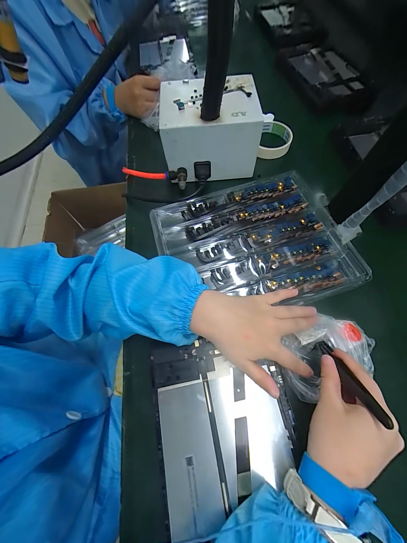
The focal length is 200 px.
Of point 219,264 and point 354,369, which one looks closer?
point 354,369

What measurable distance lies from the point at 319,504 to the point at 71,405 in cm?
29.9

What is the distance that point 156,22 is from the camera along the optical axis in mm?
684

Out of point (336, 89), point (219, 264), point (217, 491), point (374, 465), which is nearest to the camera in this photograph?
point (374, 465)

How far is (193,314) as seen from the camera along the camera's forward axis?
0.215 m

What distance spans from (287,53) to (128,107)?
0.456 meters

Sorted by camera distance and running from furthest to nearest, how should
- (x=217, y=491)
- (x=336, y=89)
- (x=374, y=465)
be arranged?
(x=336, y=89) → (x=217, y=491) → (x=374, y=465)

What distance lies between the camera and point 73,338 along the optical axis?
272 millimetres

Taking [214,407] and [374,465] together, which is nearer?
[374,465]

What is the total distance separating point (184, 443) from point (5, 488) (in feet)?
0.519

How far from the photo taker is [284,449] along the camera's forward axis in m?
0.212

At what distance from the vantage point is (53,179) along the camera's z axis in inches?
51.26

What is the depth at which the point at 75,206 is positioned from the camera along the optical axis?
0.678 metres

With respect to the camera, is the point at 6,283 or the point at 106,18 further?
the point at 106,18

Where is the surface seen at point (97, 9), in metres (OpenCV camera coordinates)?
(-0.264, -0.651, 0.506)

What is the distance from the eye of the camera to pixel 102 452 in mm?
332

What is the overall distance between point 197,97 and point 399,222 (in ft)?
1.288

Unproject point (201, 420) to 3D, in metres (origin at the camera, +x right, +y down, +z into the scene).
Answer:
(-0.003, 0.167, 0.228)

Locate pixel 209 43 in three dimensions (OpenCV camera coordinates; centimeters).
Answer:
(0.7, -25.5, 22.8)

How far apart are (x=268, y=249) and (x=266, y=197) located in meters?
0.099

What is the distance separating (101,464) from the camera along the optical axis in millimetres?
323

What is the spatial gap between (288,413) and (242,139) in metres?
0.380

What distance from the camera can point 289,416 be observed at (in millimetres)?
223
